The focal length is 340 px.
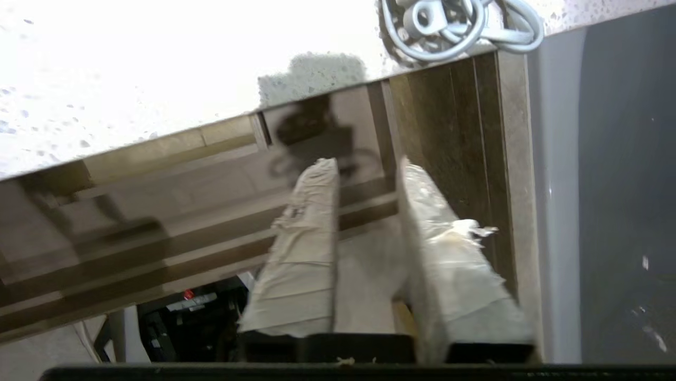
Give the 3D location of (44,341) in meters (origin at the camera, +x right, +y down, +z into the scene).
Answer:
(-0.905, 0.455, 1.038)

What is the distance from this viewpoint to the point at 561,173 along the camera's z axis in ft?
1.873

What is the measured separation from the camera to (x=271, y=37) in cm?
24.4

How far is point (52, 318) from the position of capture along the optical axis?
758mm

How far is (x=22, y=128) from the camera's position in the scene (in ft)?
0.770

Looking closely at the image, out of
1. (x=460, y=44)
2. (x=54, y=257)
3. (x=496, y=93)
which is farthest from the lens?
(x=54, y=257)

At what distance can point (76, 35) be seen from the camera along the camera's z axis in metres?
0.227

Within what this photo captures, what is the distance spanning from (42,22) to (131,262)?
0.714 m

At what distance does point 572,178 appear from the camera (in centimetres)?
57.4

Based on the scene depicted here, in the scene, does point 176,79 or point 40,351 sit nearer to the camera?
point 176,79

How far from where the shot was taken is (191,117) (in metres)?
0.249

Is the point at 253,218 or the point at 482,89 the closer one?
the point at 482,89

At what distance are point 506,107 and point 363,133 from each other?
13.81 inches

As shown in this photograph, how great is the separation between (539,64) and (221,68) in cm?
49.3

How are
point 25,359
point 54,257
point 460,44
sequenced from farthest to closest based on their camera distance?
point 25,359 > point 54,257 > point 460,44

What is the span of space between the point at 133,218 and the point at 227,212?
0.213 meters

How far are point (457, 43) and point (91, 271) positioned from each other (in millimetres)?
919

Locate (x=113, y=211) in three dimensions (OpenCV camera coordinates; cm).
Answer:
(-51.4, 4.3, 76.8)

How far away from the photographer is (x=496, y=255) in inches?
27.00

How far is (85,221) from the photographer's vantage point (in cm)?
76.5

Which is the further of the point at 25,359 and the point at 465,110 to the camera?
the point at 25,359

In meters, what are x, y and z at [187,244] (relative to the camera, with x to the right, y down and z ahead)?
(-0.365, 0.123, 0.818)

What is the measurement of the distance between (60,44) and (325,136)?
605 millimetres
